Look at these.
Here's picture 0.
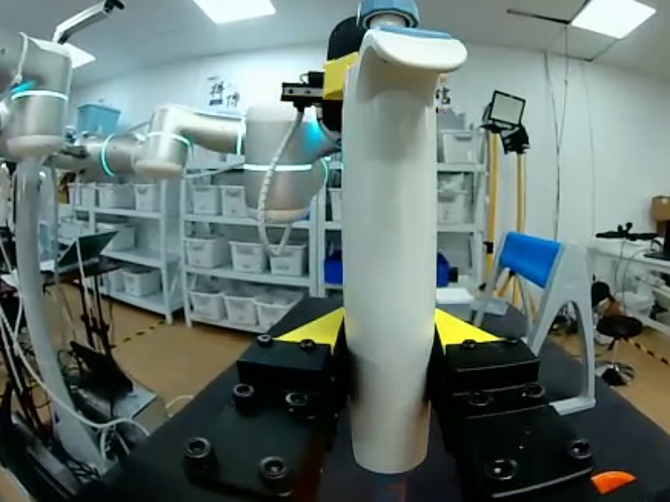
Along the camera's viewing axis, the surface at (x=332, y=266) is 2.21 m out.
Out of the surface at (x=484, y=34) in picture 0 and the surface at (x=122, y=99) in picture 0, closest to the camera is the surface at (x=484, y=34) in picture 0.
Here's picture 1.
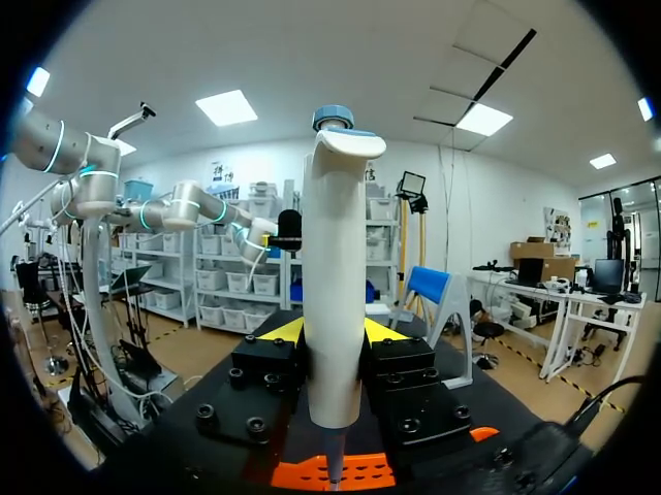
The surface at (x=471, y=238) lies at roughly 2.69 m from the camera.
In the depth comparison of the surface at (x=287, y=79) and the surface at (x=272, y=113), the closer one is the surface at (x=287, y=79).
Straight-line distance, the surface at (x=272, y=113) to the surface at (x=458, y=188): 2.70 m.
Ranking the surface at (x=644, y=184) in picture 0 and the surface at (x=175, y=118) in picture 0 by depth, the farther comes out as the surface at (x=644, y=184) in picture 0.
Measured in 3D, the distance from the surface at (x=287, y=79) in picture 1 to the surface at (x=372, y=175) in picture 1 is 1.62 m.
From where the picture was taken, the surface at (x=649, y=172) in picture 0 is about 2.09 m away.
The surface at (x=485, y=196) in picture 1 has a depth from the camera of 2.72 m.
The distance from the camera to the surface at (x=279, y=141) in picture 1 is 2.83 m.
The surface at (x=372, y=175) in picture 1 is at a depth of 2.76 m.
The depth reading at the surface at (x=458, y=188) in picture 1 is 2.74 m.
